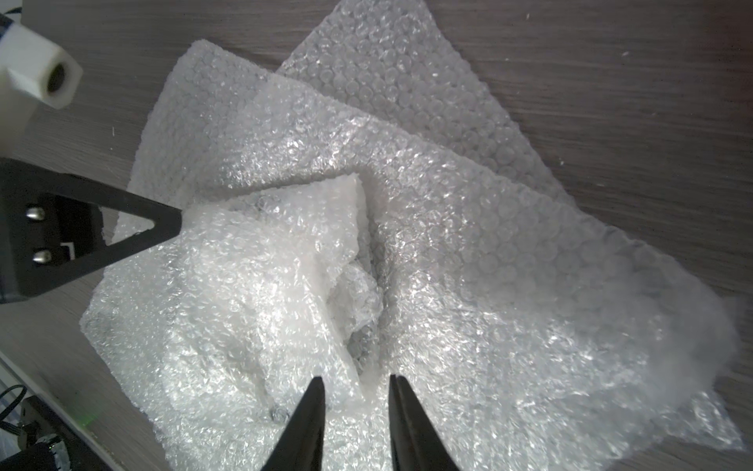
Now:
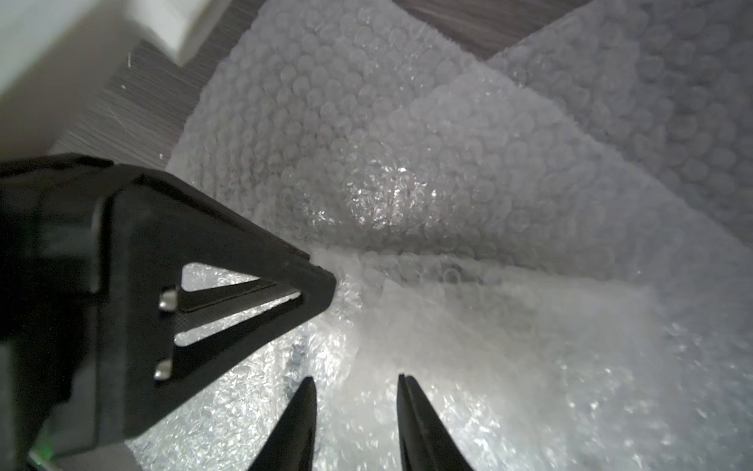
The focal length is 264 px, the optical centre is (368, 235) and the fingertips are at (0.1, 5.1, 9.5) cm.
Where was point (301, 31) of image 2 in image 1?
[183, 82]
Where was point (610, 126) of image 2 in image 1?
[347, 87]
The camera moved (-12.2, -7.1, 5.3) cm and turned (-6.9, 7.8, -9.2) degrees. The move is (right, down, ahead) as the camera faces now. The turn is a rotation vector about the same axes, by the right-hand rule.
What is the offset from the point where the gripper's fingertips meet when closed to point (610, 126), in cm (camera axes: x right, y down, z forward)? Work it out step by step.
Same point in image 1: (347, 87)
Lens distortion: small
Without the rotation = (347, 87) rotated by (6.9, -7.8, 9.2) degrees = (336, 35)
Parallax in x = 336 - 610 = -274 px
Pixels from centre = 336 - 368 = -32 px
Depth = (focal length * move right - pixels from centre * move ahead) / parallax = (264 * (-12.2) - (-32) * 5.3) / (-274) = (-3220.8 - (-169.6)) / (-274) = -3051.2 / (-274) = 11.1 cm
Right of the camera: about 10.2 cm
Down from the camera: about -4.3 cm
From the fingertips = (right, down, depth) - fingertips = (10.2, -4.3, 11.1) - (0.1, 5.1, 9.5) = (10.1, -9.4, 1.6) cm
Would closing now pinch that exact spot? no
